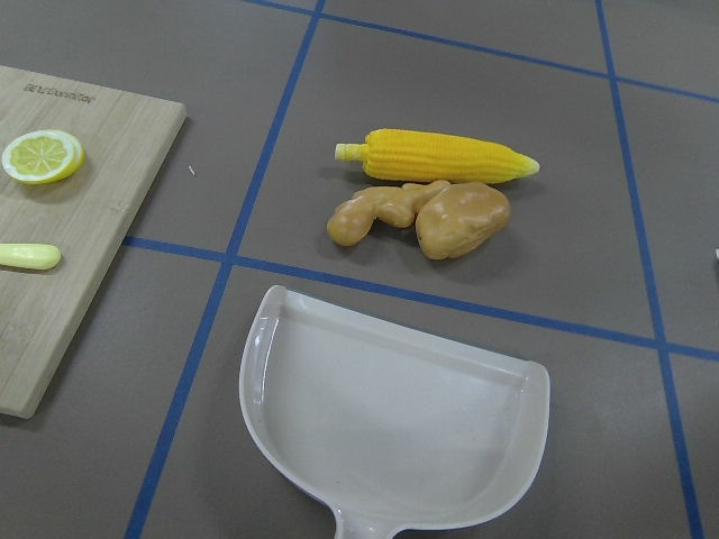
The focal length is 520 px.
* **estimated depth of pixel [361, 87]:** 24 inches.
* **farther from lens, pixel [316, 522] or pixel [613, 252]:** Pixel [613, 252].
* **nearer to lens (pixel [288, 496] / pixel [84, 173]):** Pixel [288, 496].
* **camera depth of pixel [263, 440]:** 14 inches.
* **pixel [320, 374] distance from lens:** 16 inches.
* **true distance pixel [361, 87] to pixel [288, 496]:** 18 inches.
